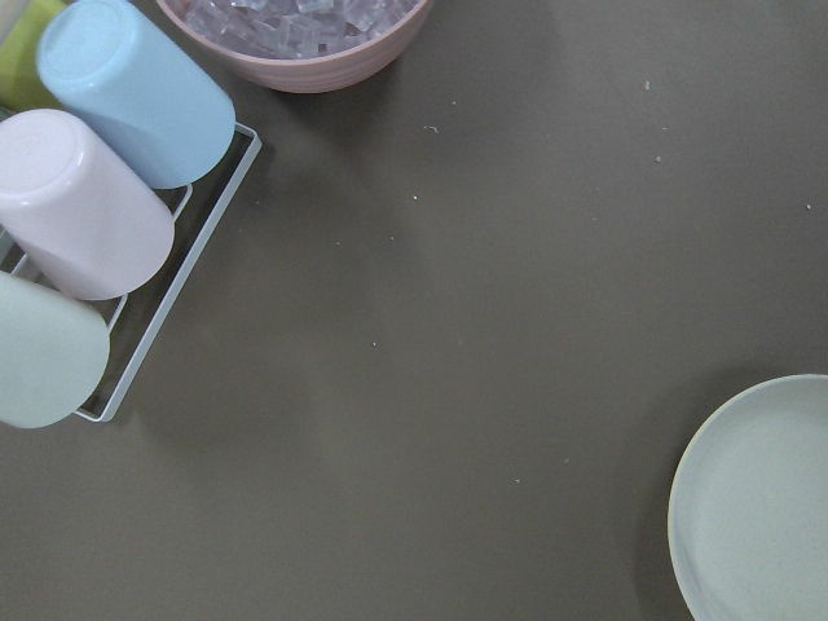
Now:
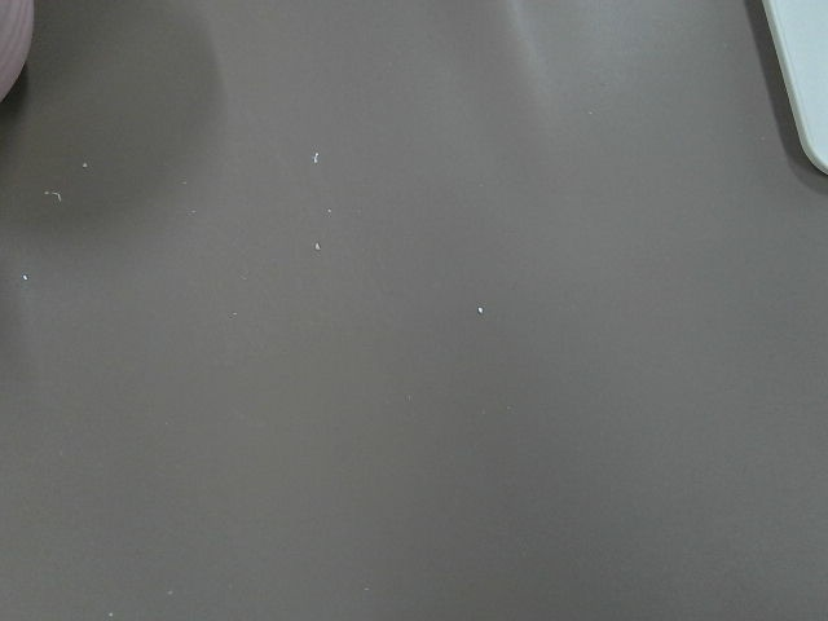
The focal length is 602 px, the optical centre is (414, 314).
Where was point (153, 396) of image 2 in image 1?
[533, 291]
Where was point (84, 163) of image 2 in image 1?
[453, 101]
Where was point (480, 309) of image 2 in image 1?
[809, 207]
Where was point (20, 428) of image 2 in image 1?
[423, 322]
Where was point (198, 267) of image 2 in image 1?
[558, 181]
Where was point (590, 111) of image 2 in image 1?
out of view
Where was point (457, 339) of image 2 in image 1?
[792, 233]
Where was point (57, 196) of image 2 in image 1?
[434, 128]
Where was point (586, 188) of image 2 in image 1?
out of view
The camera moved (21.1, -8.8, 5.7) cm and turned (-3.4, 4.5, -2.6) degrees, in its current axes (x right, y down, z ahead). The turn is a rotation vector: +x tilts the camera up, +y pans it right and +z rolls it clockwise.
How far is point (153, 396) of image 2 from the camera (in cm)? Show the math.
In image 1: (533, 291)
Lens distortion: small
Corrected for the turn = (533, 291) rotated by (3.4, -4.5, 2.6) degrees = (487, 260)
Parallax in x = 487 − 153 = 334 px
Pixels from centre = 487 − 414 = 73 px
Depth = (focal length × move right − pixels from centre × move ahead) / parallax = (602 × 21.1 − 73 × 5.7) / 334 = (12702.2 − 416.1) / 334 = 12286.1 / 334 = 36.8 cm
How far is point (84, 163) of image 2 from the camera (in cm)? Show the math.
In image 1: (453, 101)
Lens distortion: small
Corrected for the turn = (453, 101) rotated by (3.4, -4.5, 2.6) degrees = (417, 61)
Parallax in x = 417 − 84 = 333 px
Pixels from centre = 417 − 414 = 3 px
Depth = (focal length × move right − pixels from centre × move ahead) / parallax = (602 × 21.1 − 3 × 5.7) / 333 = (12702.2 − 17.1) / 333 = 12685.1 / 333 = 38.1 cm
